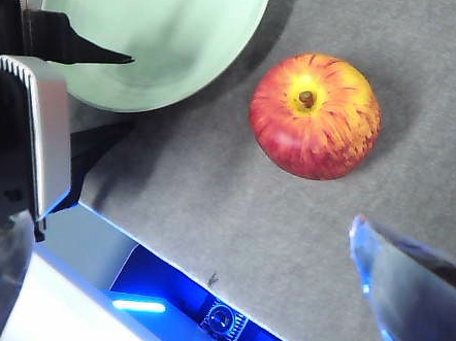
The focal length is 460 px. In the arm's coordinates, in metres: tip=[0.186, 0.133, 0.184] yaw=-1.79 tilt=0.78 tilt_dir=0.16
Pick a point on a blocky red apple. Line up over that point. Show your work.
Blocky red apple: at (314, 114)
Spot straight below the gripper: (290, 272)
Offset right in the image ≈ 0.027 m
Offset up in the image ≈ 0.077 m
Image right, in the arm's axes = (cos(yaw), sin(yaw)) = (cos(-1.79), sin(-1.79)) = (-0.217, -0.976)
Image up, in the arm's axes = (-sin(yaw), cos(yaw)) = (0.976, -0.217)
Move = offset right × image right + offset up × image up = 0.027 × (-0.217, -0.976) + 0.077 × (0.976, -0.217) = (0.069, -0.043) m
Goal = tip + move = (0.186, 0.133) + (0.069, -0.043) = (0.255, 0.090) m
Length of the move = √(0.069² + (-0.043)²) = 0.081 m
Already lined up (within 0.02 m)? 0.081 ≥ 0.02, so no
